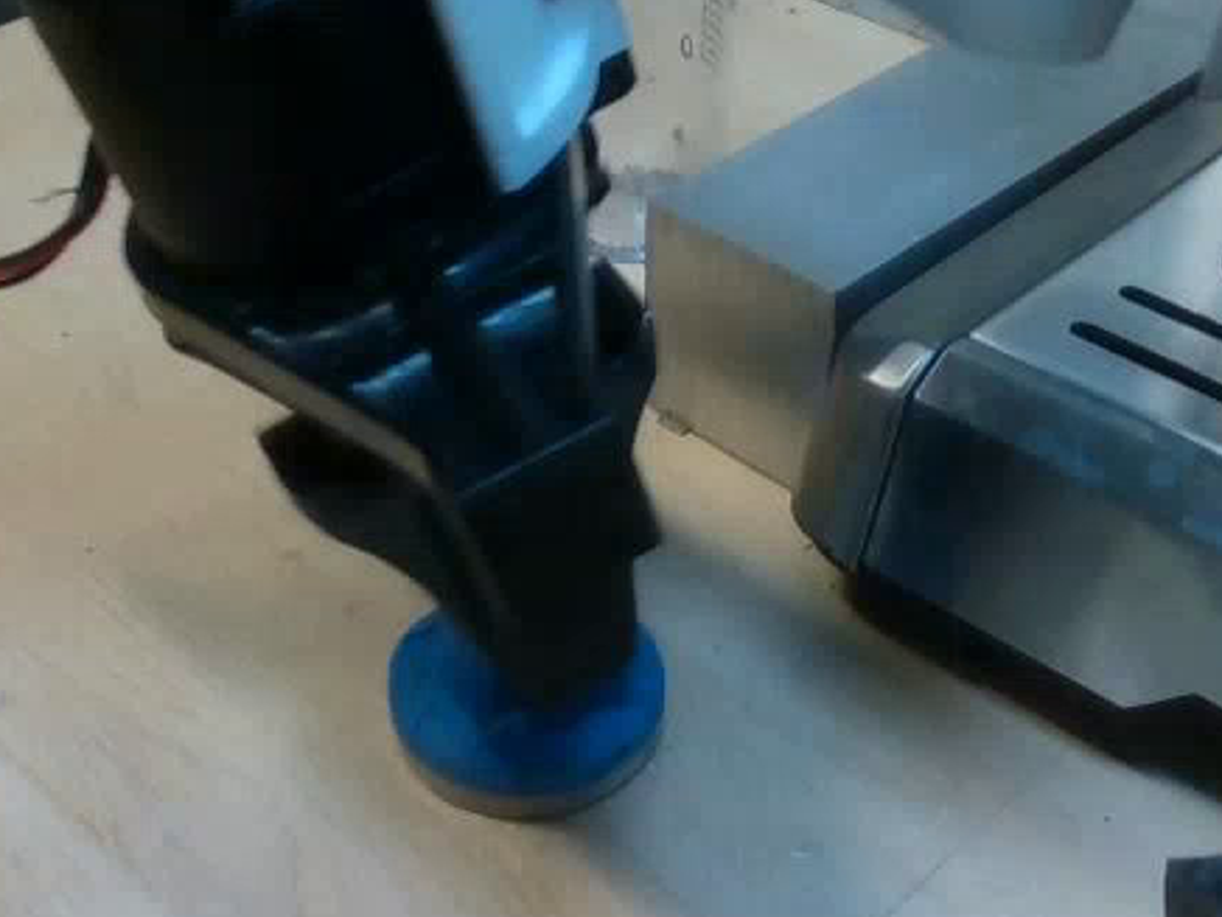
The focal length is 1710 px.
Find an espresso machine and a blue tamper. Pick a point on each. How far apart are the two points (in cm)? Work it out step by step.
Espresso machine: at (1083, 402), depth ≈ 28.8 cm
Blue tamper: at (528, 736), depth ≈ 29.7 cm
Offset in the image plane ≈ 10.9 cm
Depth offset = 29.7 − 28.8 = 0.9 cm
Distance = √(offset in the image plane² + depth offset²) = √(10.9² + 0.9²) = 10.9 cm
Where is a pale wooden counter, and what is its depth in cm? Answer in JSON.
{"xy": [46, 680], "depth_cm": 33.0}
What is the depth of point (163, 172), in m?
0.211
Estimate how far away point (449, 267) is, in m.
0.210
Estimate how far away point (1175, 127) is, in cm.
36.1
